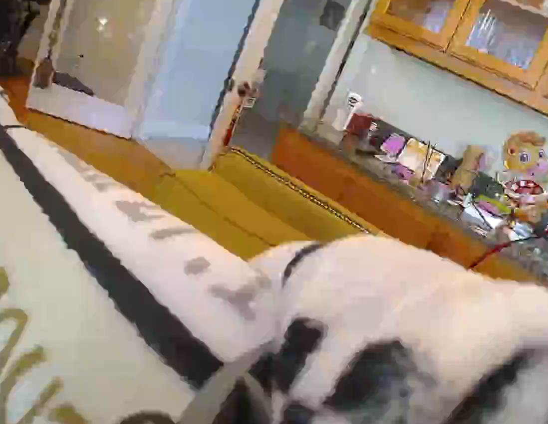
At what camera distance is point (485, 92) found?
218.1 centimetres

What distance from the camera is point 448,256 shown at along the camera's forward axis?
5.587 feet

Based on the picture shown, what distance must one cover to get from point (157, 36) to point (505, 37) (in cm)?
247.7

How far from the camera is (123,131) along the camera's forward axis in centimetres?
376.4

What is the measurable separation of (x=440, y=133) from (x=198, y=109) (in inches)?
79.45

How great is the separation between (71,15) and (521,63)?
10.088 ft

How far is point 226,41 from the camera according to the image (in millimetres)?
3412

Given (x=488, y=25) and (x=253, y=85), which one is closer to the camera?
(x=488, y=25)

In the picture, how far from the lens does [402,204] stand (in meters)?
1.80

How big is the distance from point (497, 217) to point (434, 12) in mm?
975

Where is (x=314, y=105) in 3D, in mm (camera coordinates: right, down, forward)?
(213, -597, 2708)

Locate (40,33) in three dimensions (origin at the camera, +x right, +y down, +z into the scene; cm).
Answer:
(-200.2, -150.4, 410.3)

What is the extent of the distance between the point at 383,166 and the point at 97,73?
2.57 meters

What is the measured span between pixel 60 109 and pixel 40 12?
1099mm

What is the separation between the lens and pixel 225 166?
1.23 m

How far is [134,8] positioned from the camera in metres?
3.49

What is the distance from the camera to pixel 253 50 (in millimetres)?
2133

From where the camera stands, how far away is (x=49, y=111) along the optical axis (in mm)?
3640

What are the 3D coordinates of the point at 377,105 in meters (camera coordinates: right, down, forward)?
(0.537, -0.568, 2.531)
